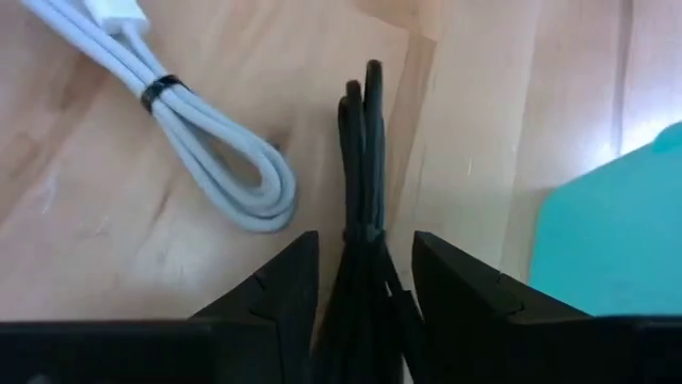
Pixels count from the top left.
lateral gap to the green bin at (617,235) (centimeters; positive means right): 7
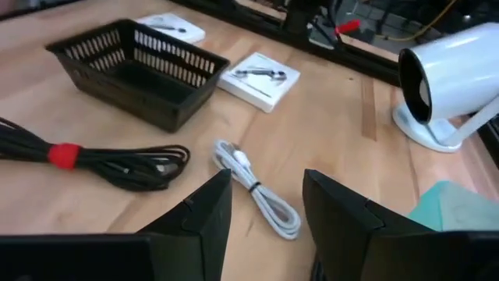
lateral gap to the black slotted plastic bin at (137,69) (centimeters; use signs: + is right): -16
